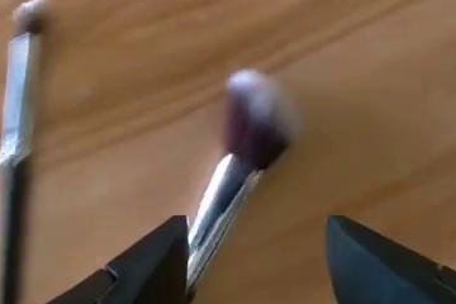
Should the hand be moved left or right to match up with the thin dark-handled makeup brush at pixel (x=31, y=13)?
Left

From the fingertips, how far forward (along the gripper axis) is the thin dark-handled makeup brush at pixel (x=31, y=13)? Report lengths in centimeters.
~4.7 centimeters

